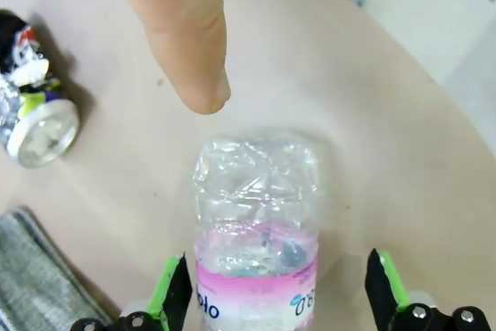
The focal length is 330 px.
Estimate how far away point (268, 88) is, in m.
0.149
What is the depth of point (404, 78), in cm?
13.2
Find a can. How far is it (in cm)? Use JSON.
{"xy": [29, 111], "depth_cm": 14.2}
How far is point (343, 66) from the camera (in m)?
0.138
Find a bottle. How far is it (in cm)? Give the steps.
Pixel: (257, 185)
Endpoints: (196, 255), (317, 252)
Size in the image = sqrt((317 - 196)**2 + (255 - 252)**2) = 121 px
Actual size ~ 4.8 cm
Depth = focal length * actual size / size in the image = 330 * 4.8 / 121 = 13.1 cm
